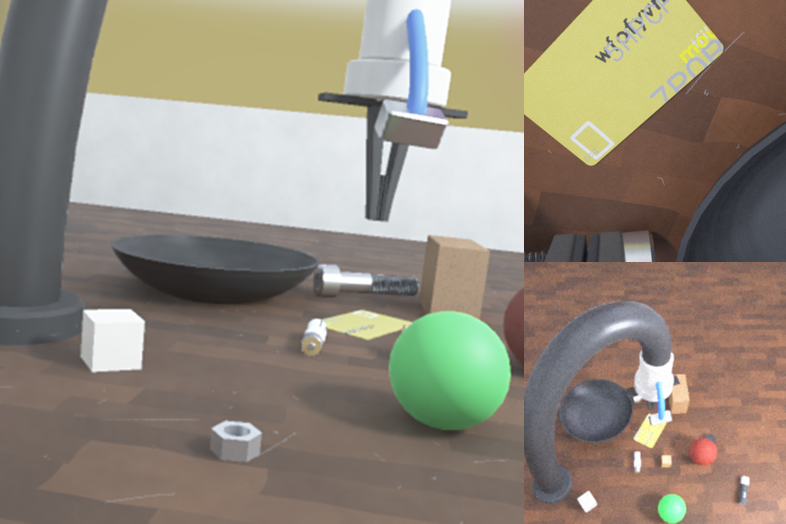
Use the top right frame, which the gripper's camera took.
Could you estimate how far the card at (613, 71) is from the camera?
0.15 metres
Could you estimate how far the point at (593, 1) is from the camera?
0.14 metres
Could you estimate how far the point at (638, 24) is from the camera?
0.14 metres
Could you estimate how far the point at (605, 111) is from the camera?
0.16 metres
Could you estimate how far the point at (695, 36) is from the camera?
0.15 metres
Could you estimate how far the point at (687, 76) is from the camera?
0.16 metres
